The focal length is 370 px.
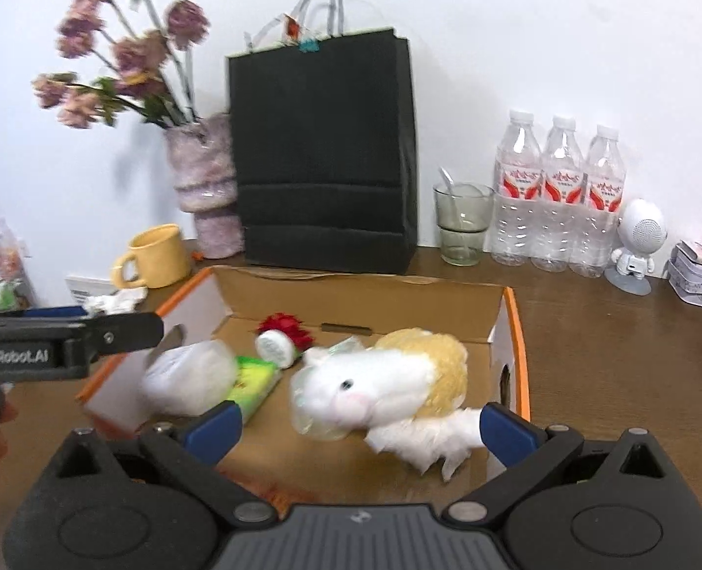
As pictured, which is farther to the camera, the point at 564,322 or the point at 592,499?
the point at 564,322

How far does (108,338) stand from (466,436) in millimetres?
232

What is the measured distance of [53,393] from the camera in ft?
1.106

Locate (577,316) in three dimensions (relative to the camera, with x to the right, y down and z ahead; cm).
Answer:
(28.1, 3.4, 39.0)

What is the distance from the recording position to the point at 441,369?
23.3 cm

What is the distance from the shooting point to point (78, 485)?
49 mm

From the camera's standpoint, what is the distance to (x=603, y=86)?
37.0 cm

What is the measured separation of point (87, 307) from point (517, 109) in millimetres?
711

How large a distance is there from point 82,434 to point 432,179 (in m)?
0.546

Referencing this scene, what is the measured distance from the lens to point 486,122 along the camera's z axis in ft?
1.535

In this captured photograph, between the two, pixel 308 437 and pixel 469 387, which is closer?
pixel 308 437

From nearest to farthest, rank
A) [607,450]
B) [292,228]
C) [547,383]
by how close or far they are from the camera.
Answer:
[607,450] → [547,383] → [292,228]

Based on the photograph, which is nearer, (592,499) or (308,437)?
(592,499)

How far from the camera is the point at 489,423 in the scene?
0.118 m

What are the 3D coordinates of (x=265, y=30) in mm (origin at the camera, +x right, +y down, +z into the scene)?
(-143, -424, 486)

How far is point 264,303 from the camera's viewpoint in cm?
41.7

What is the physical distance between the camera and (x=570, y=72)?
1.253 ft

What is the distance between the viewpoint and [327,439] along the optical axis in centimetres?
27.8

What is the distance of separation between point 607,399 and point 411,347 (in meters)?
0.215

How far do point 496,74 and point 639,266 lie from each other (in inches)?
13.71

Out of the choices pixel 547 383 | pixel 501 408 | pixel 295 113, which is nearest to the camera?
pixel 501 408

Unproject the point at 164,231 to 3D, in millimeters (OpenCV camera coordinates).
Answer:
(-324, -98, 576)

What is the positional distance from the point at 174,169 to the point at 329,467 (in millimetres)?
508
